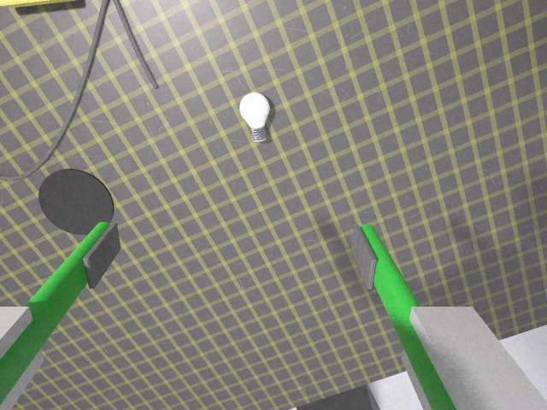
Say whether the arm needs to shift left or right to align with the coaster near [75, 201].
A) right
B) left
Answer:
B)
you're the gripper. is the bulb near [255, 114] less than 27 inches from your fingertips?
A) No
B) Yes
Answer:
B)
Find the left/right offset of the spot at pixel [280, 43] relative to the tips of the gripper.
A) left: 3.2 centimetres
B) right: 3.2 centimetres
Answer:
B)
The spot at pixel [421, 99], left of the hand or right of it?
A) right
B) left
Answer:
A)
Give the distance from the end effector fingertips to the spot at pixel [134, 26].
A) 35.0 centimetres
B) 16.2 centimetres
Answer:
A)
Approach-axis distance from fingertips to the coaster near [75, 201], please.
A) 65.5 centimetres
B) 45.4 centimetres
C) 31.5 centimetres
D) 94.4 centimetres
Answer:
C)
